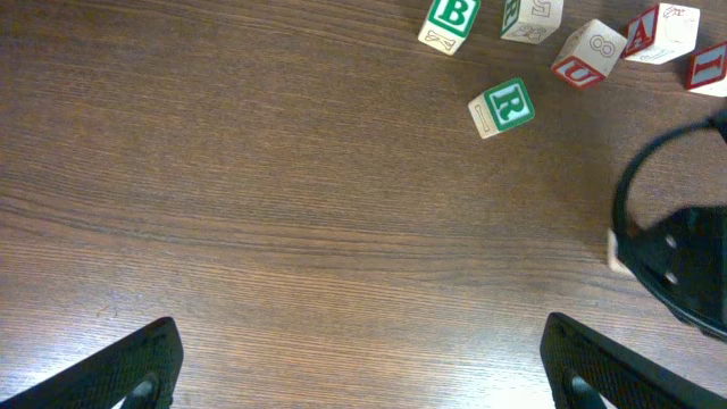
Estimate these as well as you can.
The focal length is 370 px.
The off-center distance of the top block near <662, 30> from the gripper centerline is 21.1 centimetres to the right.
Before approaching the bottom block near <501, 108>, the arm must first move 9.4 centimetres to the right and 2.1 centimetres up.
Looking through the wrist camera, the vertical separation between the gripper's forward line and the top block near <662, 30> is 7.0 centimetres up.
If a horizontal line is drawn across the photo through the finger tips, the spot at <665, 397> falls below it.
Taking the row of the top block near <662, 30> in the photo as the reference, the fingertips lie below it.
